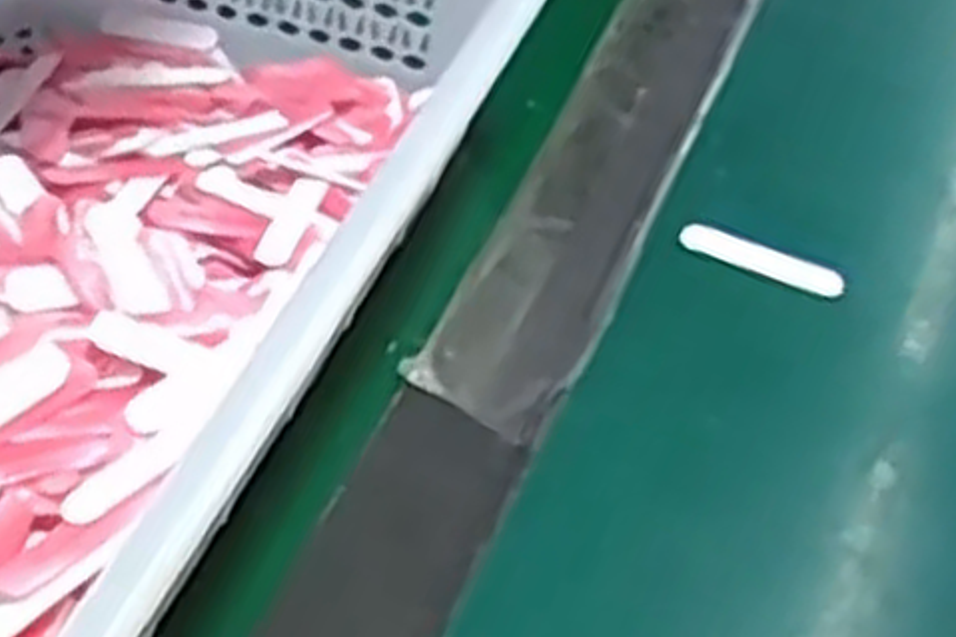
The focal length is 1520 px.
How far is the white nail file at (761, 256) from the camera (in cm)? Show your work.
Endpoints: (679, 232), (844, 291)
Real size ≈ 5.5 cm
Apparent size = √((844 - 679)² + (291 - 232)²) = 175 px
Distance = focal length · real size / apparent size = 1520 · 5.5 / 175 = 47.8 cm
